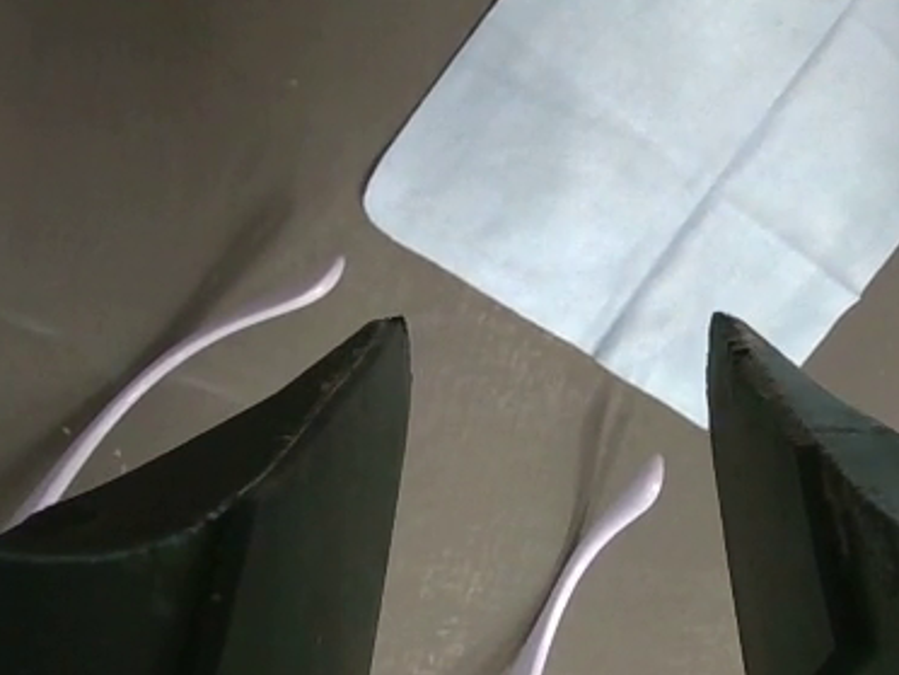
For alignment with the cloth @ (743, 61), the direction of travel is right.
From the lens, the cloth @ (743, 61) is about 9 inches away.
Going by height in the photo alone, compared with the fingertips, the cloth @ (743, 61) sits higher.
